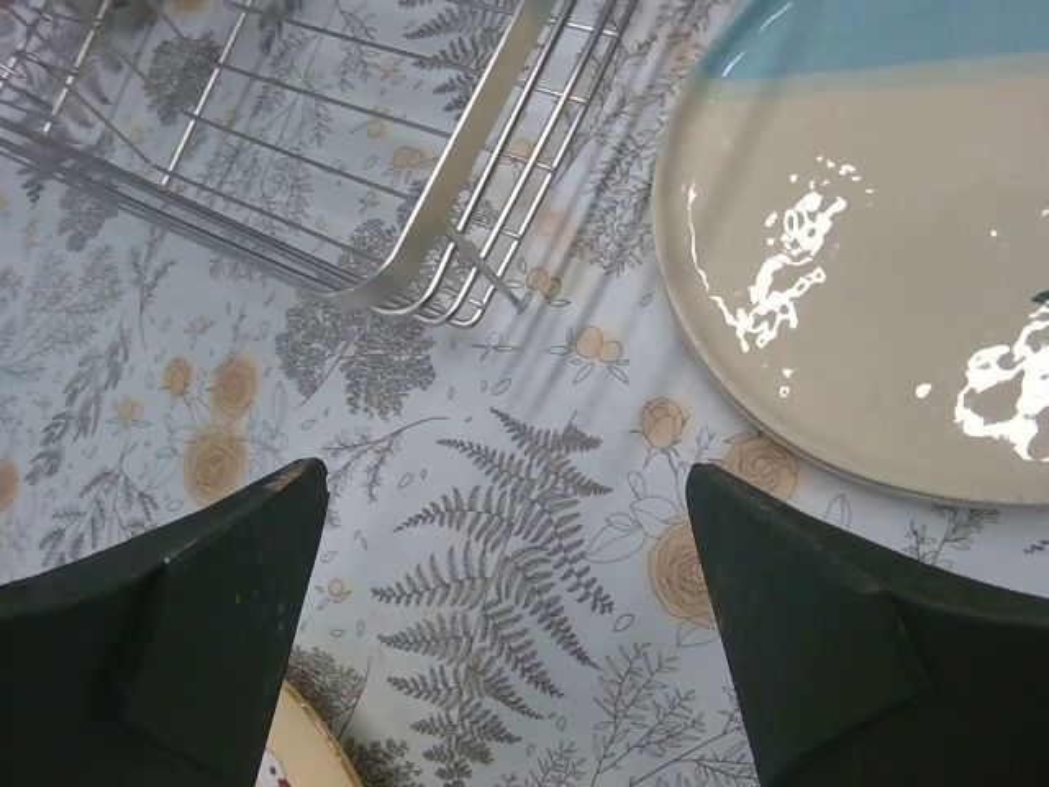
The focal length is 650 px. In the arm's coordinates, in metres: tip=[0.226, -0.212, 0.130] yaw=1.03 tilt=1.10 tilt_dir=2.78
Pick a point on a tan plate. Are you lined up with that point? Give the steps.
Tan plate: at (304, 755)
Where the gripper would land if lowered vertically: (602, 497)
Error right in the image ≈ -0.126 m
Error up in the image ≈ -0.107 m
Image right, in the arm's axes = (cos(yaw), sin(yaw)) = (cos(1.03), sin(1.03)) = (0.515, 0.857)
Image up, in the arm's axes = (-sin(yaw), cos(yaw)) = (-0.857, 0.515)
Move = error right × image right + error up × image up = -0.126 × (0.515, 0.857) + (-0.107) × (-0.857, 0.515) = (0.027, -0.163) m
Goal = tip + move = (0.226, -0.212) + (0.027, -0.163) = (0.253, -0.375) m
Distance to move = √(0.027² + (-0.163)²) = 0.165 m
Lined up (within 0.02 m)? 0.165 ≥ 0.02, so no
